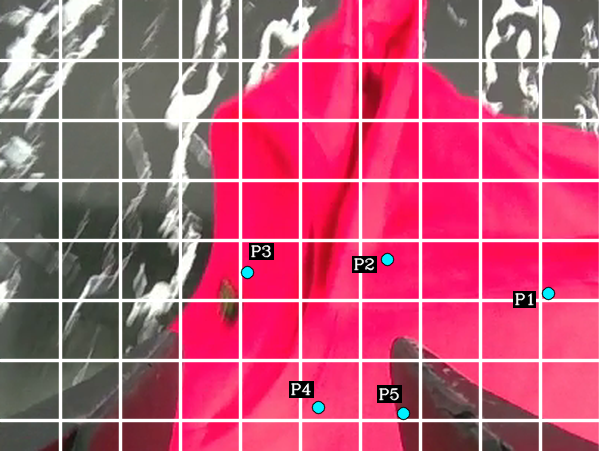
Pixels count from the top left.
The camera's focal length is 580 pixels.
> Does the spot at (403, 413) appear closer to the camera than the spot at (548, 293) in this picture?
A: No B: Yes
B
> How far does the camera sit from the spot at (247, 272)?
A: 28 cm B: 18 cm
A
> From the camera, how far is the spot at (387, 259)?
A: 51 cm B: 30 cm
B
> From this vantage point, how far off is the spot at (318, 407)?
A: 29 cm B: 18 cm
A
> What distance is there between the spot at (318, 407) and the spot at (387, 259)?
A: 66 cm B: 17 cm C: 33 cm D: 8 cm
D
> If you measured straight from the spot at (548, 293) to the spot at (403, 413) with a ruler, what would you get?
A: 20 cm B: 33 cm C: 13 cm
A
